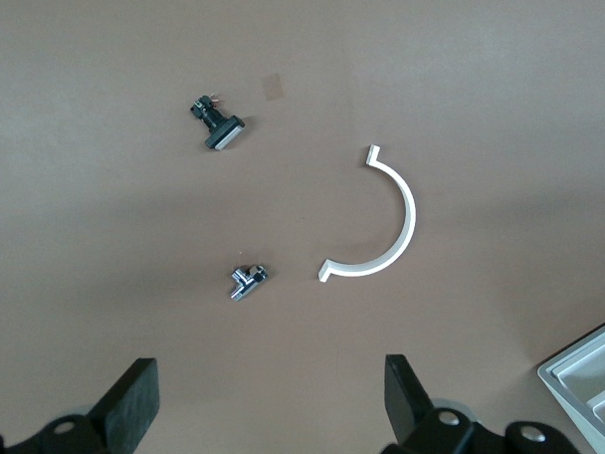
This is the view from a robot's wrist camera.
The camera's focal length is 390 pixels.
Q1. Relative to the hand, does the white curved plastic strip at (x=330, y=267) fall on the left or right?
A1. right

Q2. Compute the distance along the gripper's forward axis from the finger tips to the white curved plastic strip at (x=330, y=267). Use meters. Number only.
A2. 0.358

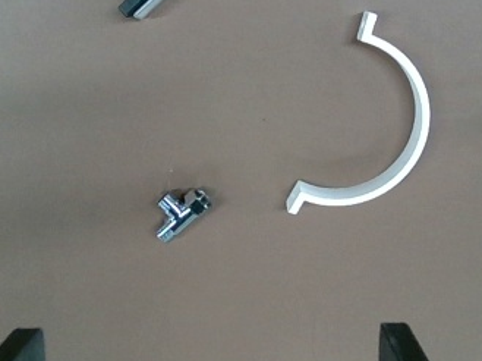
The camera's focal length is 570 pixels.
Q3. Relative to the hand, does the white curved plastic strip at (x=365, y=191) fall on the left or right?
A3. right

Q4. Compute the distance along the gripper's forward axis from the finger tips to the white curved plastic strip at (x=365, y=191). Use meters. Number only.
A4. 0.360

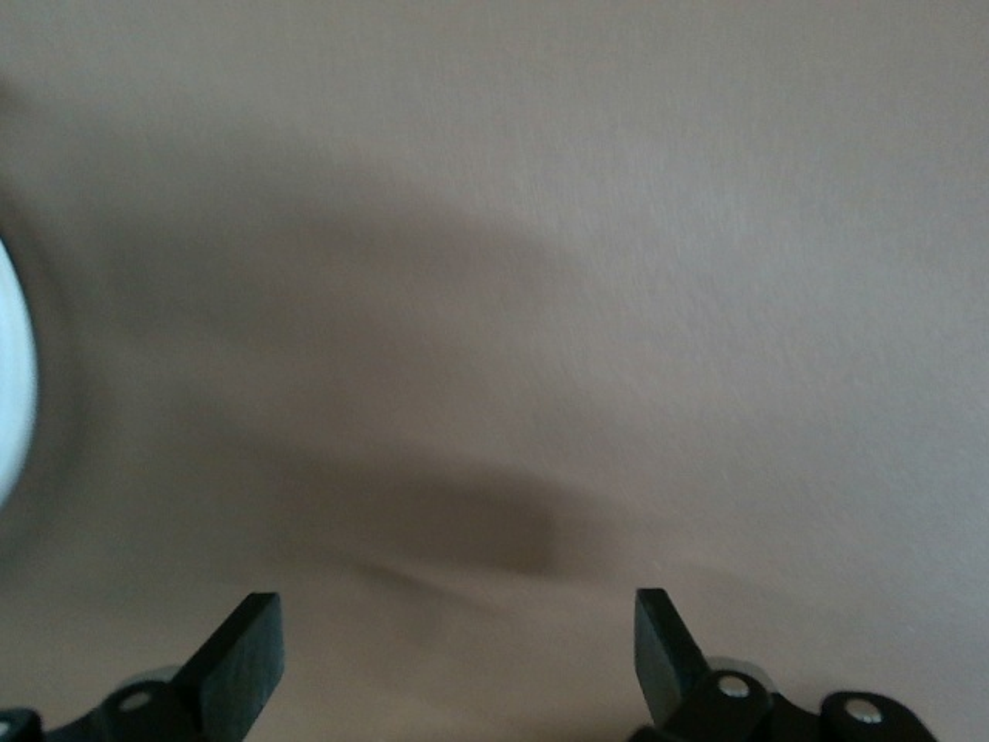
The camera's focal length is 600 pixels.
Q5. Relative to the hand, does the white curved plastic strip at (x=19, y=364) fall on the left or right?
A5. left

